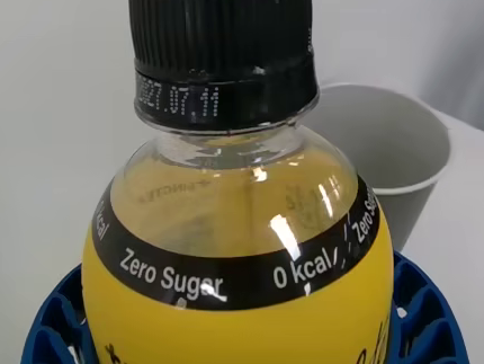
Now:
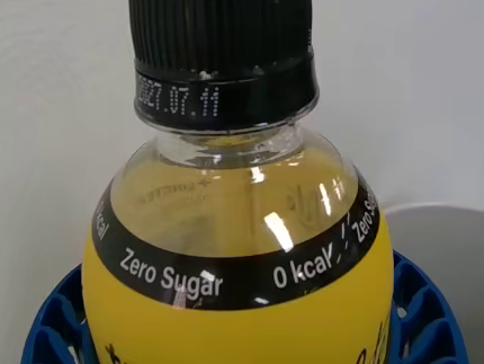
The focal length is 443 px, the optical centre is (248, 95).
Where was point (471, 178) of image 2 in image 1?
[387, 74]
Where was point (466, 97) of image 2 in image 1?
[382, 17]
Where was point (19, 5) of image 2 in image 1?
out of view
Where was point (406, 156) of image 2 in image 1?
[335, 54]
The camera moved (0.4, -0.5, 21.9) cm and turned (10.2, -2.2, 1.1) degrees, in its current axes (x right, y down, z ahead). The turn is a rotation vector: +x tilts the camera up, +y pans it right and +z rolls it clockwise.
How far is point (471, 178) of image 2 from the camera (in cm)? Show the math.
Match in image 1: (387, 74)
Lens distortion: small
Corrected for the turn = (387, 74) rotated by (-10.2, 2.2, -1.1) degrees = (407, 151)
Disparity in x = 407 - 471 = -64 px
Pixels from centre = 407 - 248 = 159 px
Depth = (focal length * move right - pixels from centre * move ahead) / disparity = (443 * 0.4 - 159 * 21.9) / (-64) = (177.2 - 3482.1) / (-64) = -3304.9 / (-64) = 51.6 cm
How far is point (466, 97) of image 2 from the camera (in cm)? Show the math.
Match in image 1: (382, 17)
Lens distortion: small
Corrected for the turn = (382, 17) rotated by (-10.2, 2.2, -1.1) degrees = (398, 93)
Disparity in x = 398 - 466 = -68 px
Pixels from centre = 398 - 248 = 150 px
Depth = (focal length * move right - pixels from centre * move ahead) / disparity = (443 * 0.4 - 150 * 21.9) / (-68) = (177.2 - 3285) / (-68) = -3107.8 / (-68) = 45.7 cm
